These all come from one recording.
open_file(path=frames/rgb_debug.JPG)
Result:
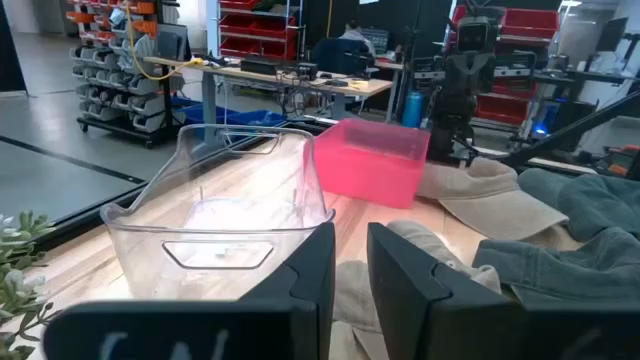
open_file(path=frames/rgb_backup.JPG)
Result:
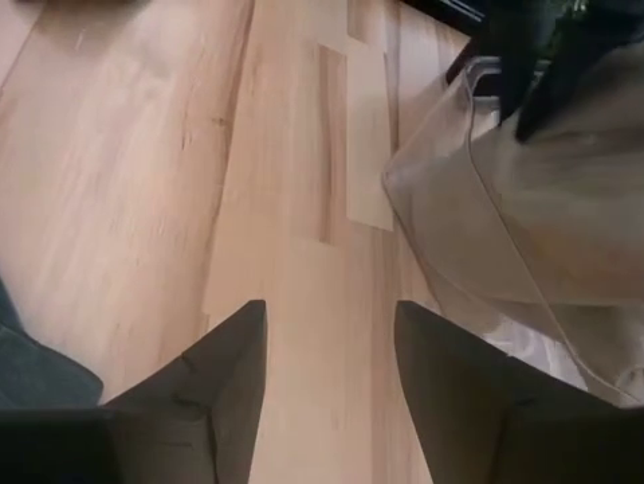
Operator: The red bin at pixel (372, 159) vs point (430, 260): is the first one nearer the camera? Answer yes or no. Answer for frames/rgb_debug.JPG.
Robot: No.
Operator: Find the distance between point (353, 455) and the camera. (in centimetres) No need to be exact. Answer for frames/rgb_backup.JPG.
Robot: 25 centimeters.
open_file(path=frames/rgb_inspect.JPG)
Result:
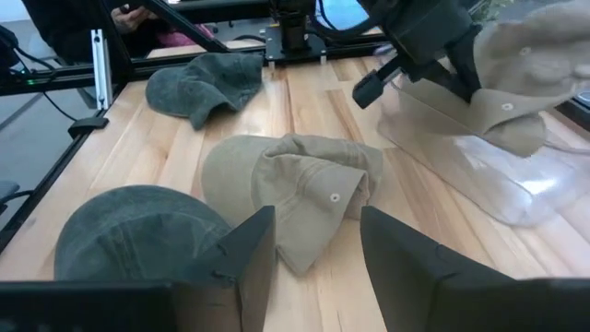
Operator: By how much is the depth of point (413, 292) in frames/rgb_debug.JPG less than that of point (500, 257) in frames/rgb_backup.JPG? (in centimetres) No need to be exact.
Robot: 21 centimeters.
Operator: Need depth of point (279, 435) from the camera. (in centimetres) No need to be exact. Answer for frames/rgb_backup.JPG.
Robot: 23 centimeters.
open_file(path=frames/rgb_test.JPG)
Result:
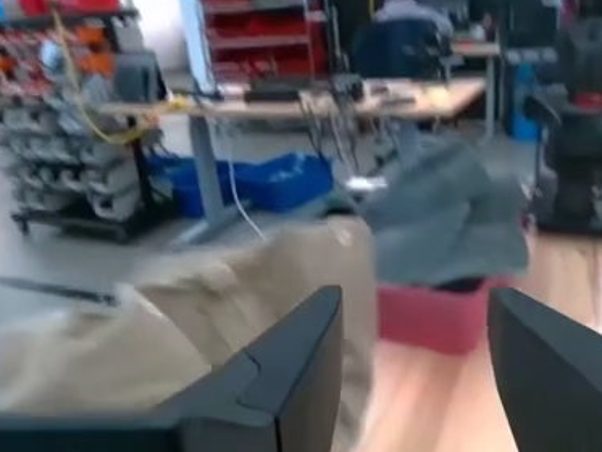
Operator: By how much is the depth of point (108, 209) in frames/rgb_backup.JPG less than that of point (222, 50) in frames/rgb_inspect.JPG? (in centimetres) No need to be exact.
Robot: 37 centimeters.
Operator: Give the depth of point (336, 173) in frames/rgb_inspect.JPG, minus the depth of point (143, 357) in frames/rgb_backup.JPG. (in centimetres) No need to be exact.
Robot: 7 centimeters.
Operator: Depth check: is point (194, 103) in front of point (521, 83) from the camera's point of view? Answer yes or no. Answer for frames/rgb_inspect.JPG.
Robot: No.
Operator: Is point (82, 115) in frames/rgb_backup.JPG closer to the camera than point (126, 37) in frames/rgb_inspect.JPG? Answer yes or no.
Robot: Yes.
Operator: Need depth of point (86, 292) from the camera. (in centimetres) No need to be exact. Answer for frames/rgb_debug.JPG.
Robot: 29 centimeters.
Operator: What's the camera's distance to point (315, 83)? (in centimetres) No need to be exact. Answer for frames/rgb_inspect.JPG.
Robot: 54 centimeters.
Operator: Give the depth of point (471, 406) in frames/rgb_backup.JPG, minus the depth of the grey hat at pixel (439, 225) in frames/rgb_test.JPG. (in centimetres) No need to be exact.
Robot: -46 centimeters.
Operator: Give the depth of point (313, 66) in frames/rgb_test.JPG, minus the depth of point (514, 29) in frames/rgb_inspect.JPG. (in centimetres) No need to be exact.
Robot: 495 centimeters.
